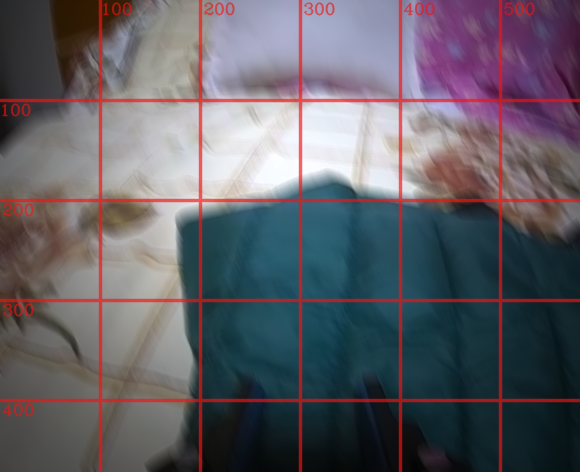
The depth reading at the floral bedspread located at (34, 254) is 26.7 cm.
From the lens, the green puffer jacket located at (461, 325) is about 13.2 cm away.
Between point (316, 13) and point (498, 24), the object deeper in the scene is point (498, 24).
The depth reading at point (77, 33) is 92.7 cm.
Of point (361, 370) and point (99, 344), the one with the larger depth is point (99, 344).
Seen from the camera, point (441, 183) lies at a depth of 34.5 cm.
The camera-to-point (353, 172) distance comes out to 35.5 cm.
